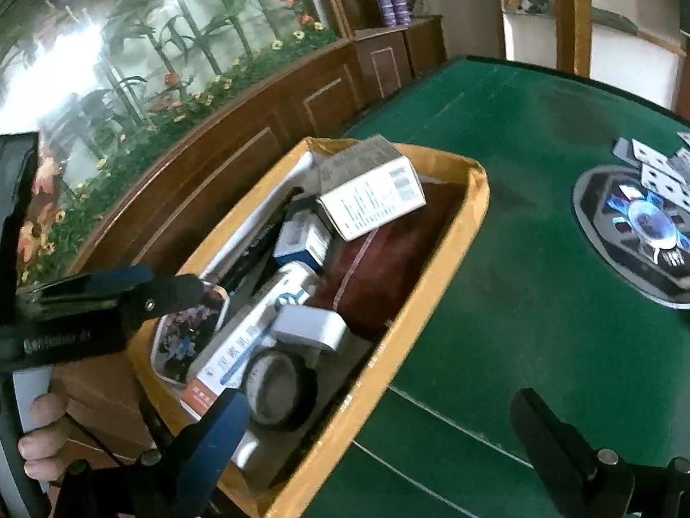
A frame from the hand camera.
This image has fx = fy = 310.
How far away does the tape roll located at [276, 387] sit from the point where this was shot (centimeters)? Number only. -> 21.0
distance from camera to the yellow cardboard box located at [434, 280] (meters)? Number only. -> 0.221
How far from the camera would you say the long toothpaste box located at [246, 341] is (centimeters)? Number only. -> 23.2
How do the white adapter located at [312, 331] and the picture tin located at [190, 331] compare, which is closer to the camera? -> white adapter
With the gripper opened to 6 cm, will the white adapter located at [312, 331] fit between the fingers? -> Yes.
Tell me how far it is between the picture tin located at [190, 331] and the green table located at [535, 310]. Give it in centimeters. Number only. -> 29.8
